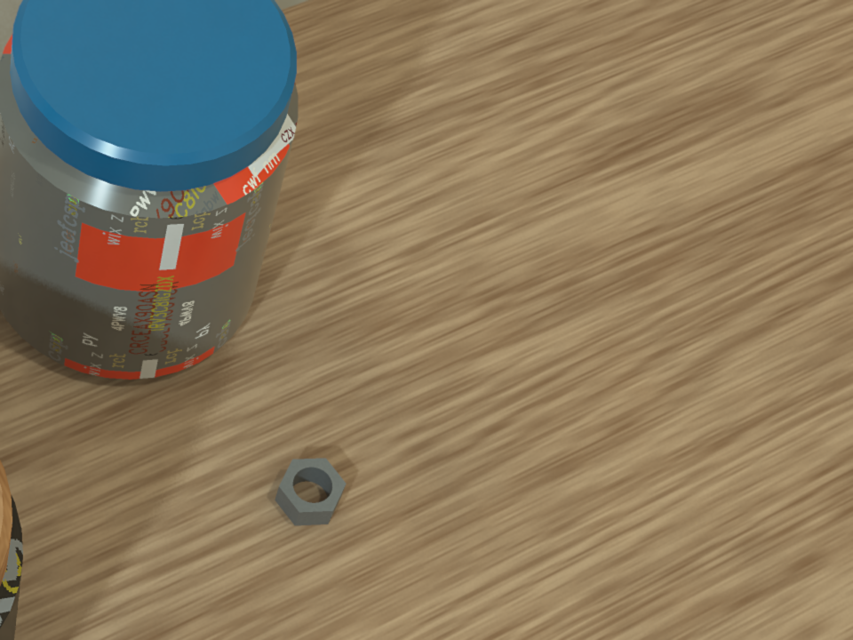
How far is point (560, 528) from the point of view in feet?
2.058

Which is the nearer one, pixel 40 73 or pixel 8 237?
pixel 40 73

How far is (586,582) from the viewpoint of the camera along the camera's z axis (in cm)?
62.0

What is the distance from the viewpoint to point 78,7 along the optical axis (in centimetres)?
55.5

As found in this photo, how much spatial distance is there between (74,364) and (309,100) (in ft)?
0.406

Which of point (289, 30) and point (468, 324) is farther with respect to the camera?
point (468, 324)

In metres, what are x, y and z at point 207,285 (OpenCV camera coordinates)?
(-0.057, -0.009, 0.589)

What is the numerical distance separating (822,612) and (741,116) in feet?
0.561

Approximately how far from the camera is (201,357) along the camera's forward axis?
0.623 m

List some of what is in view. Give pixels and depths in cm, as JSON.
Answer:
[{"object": "jar", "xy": [139, 175], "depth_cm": 54.1}]

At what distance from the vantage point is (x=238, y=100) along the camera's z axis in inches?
21.65

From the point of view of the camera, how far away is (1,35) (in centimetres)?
118.7

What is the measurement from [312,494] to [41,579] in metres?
0.078

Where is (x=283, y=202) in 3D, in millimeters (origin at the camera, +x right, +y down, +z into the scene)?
(-42, -35, 666)

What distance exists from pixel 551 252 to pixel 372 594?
0.128m

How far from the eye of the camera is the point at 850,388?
26.43 inches

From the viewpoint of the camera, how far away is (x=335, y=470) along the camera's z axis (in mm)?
613

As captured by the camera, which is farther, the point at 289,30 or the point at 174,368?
the point at 174,368
